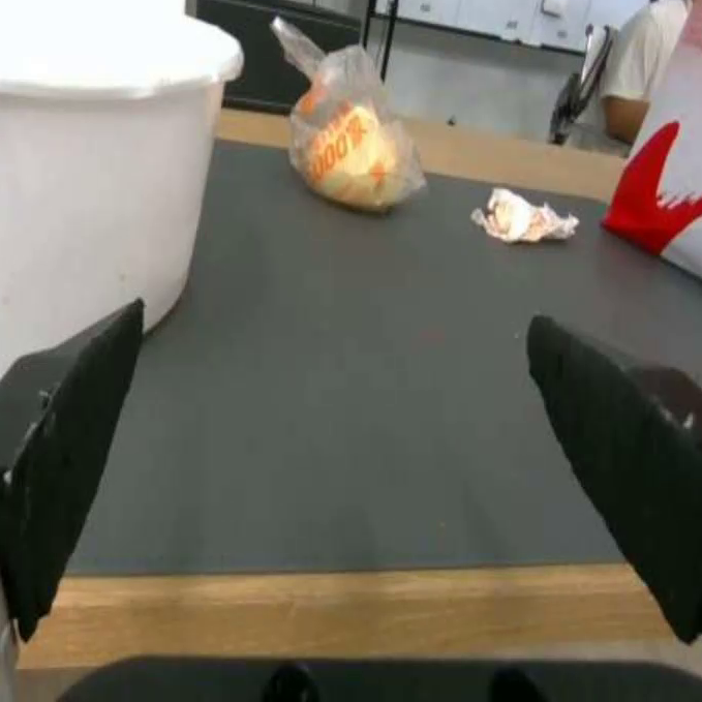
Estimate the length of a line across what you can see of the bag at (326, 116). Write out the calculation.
Physical size ≈ 7.7 cm
Edge pixels: (292, 134), (383, 88)
Apparent size = √((383 - 292)² + (134 - 88)²) = 102 px
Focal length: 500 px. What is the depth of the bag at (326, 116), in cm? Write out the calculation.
Distance = focal length · physical size / apparent size = 500 · 7.7 / 102 = 37.7 cm
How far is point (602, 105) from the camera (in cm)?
191.6
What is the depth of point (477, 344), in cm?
27.4
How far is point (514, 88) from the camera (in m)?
3.051
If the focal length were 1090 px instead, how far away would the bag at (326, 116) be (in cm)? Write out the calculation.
Distance = focal length · physical size / apparent size = 1090 · 7.7 / 102 = 82.3 cm
